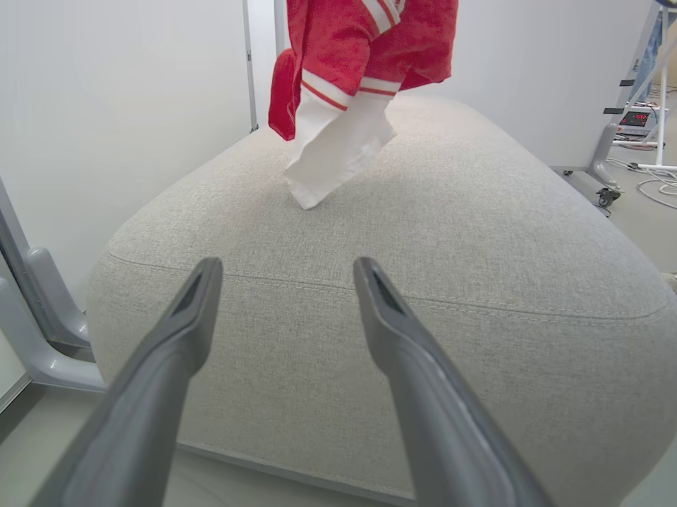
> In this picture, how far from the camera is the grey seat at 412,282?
10.7in
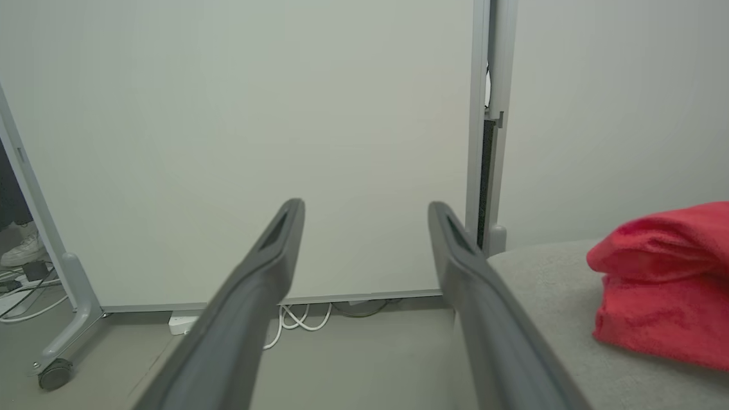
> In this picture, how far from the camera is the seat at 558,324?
12.1in
